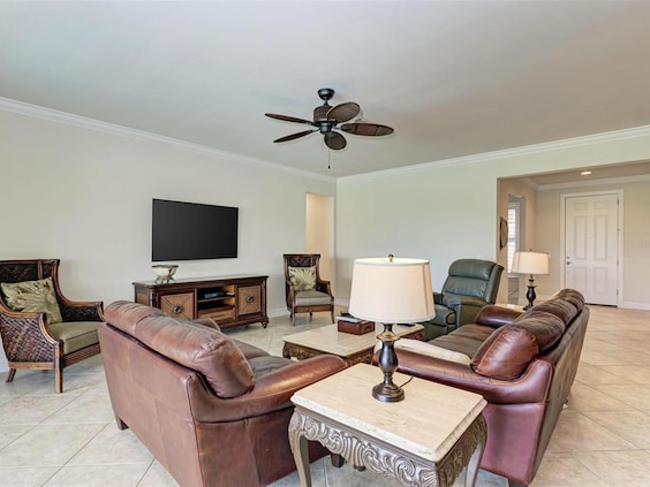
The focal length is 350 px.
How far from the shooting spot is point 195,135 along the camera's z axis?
4228 millimetres

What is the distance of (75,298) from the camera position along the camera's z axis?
3.63 meters

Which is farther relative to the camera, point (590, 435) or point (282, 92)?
point (282, 92)

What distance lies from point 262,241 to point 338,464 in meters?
4.01

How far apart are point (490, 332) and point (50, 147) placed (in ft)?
15.2

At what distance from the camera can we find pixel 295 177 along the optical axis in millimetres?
6144

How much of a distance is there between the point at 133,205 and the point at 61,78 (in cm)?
163

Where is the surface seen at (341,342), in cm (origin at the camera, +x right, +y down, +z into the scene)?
(13, 82, 292)

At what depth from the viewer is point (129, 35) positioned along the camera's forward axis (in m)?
2.18

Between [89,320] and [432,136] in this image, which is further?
[432,136]

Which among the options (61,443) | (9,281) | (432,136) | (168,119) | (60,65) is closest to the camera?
(61,443)

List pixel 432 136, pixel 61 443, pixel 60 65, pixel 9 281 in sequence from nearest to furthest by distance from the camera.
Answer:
1. pixel 61 443
2. pixel 60 65
3. pixel 9 281
4. pixel 432 136

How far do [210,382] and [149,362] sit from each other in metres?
0.35

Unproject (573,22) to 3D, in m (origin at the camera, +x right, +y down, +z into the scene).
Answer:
(1.47, -1.31, 2.16)

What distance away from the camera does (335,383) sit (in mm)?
1613

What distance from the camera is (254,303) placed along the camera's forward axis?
4901 mm

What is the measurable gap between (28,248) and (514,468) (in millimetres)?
4242

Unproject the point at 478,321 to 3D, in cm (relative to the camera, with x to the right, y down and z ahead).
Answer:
(150, 77, 351)

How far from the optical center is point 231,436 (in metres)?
1.43

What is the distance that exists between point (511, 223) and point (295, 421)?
285 inches

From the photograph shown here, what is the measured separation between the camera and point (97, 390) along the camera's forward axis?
2818 mm

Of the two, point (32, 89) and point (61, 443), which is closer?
point (61, 443)

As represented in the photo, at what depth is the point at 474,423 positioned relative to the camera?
1452 millimetres
